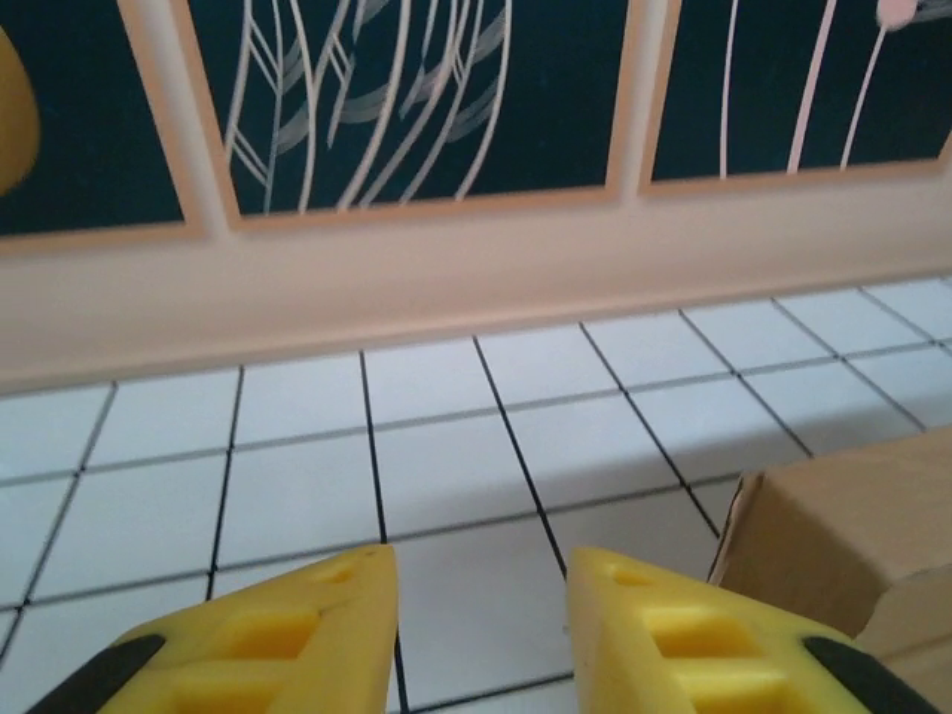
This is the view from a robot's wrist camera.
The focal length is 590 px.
**Question:** Please estimate the fingertips' distance from the box near (842,528). In cm, please.
**Answer:** Roughly 11.9 cm

